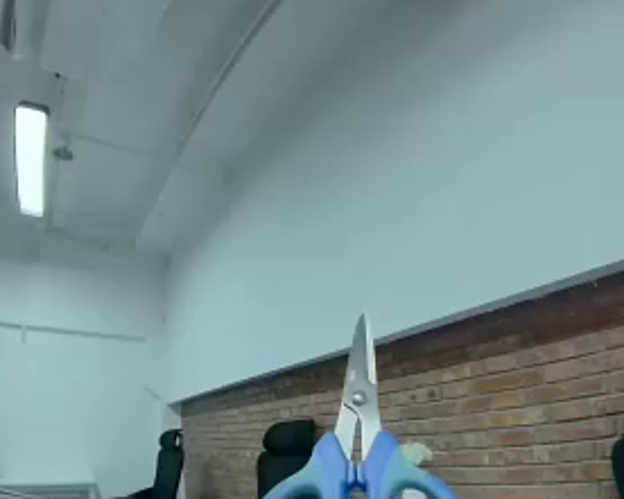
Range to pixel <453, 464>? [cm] 90.5 cm
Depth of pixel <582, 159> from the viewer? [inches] 30.2 in
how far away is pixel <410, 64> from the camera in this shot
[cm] 146.0 cm
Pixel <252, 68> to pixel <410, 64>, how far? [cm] 107.3 cm
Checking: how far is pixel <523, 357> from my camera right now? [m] 0.857 m
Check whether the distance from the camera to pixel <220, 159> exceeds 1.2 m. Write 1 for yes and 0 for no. 1
